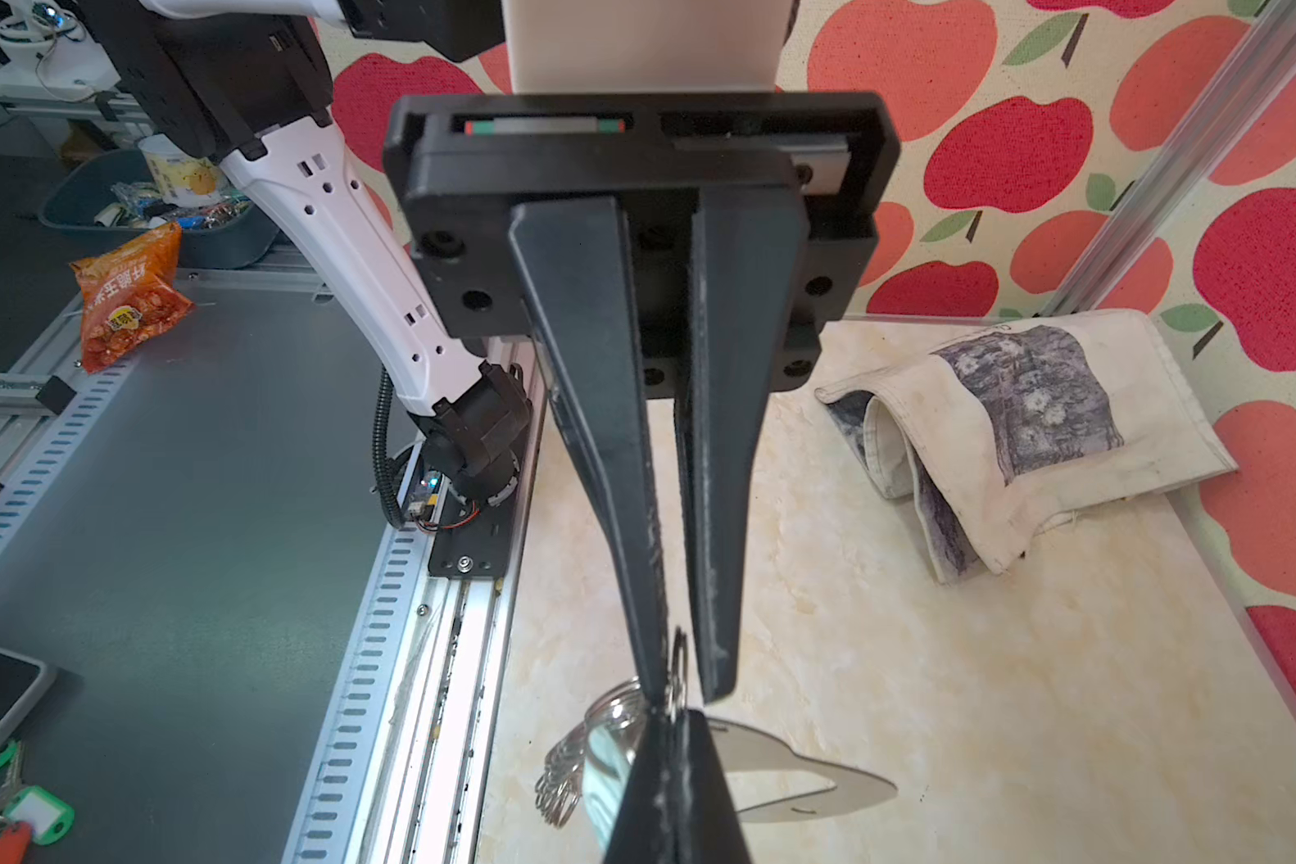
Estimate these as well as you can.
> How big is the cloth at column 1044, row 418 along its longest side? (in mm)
350
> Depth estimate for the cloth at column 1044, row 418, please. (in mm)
577
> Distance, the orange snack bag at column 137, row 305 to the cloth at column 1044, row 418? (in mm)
998
